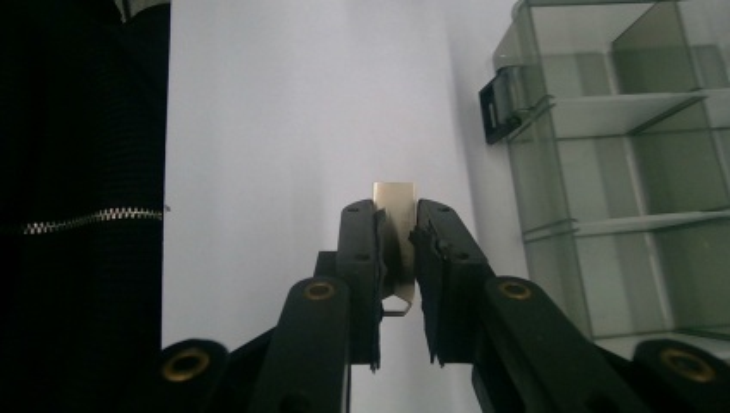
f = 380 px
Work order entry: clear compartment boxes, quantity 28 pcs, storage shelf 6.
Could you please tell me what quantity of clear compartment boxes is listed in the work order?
The listed quantity is 28 pcs.

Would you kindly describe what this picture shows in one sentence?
A black gripper holds a small metal object over a white surface, with a clear compartmented box on the right and dark fabric with a zipper on the left.

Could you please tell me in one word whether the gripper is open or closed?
Closed

How far from the point at (639, 49) is the point at (699, 203), in centimeters? Roughly is fine. Just the number.
8

The spot at (395, 202) is less than 20 centimeters from camera, true?
Yep.

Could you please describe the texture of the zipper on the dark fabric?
The zipper has a row of small, ridged, silvery teeth.

